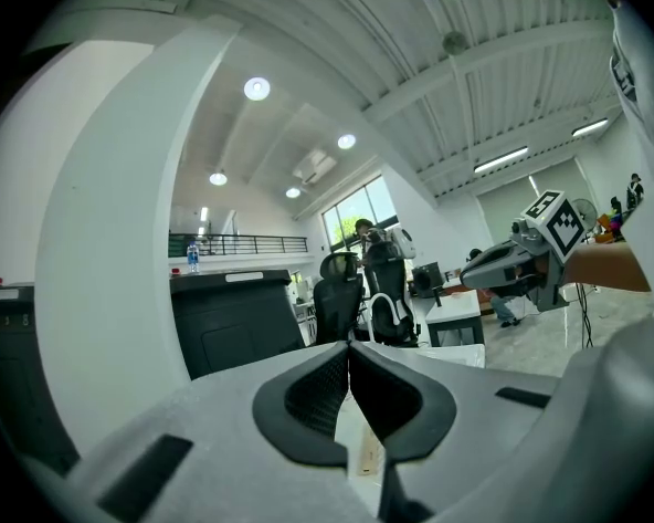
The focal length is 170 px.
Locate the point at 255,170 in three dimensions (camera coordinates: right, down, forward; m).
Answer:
(-2.589, -3.214, 5.357)

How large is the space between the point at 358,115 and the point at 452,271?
173.31 inches

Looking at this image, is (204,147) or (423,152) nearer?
(423,152)

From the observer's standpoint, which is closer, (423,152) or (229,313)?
(229,313)

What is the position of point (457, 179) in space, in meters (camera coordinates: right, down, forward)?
(3.241, -2.068, 3.208)

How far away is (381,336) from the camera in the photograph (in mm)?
1226

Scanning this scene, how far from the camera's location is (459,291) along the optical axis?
1999mm

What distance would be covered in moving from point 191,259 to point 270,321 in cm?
59.6

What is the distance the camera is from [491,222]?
10.735 feet

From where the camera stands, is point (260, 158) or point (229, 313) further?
point (260, 158)

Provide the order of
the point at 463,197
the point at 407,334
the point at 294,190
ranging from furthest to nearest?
the point at 294,190 → the point at 463,197 → the point at 407,334

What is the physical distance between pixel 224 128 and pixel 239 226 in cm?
330.0

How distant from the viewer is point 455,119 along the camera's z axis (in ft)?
4.862

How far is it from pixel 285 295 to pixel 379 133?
1.948 metres

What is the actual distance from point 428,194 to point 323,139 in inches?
138.82

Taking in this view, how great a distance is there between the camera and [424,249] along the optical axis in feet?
14.228

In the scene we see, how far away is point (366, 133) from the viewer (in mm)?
1483

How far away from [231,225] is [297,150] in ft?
11.801

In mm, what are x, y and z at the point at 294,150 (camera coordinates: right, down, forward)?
(-1098, -3536, 4769)

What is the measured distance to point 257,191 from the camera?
6.392 meters

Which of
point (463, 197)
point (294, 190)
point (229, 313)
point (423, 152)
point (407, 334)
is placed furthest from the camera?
point (294, 190)

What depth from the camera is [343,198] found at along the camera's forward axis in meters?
6.375

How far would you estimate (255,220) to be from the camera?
6333 mm
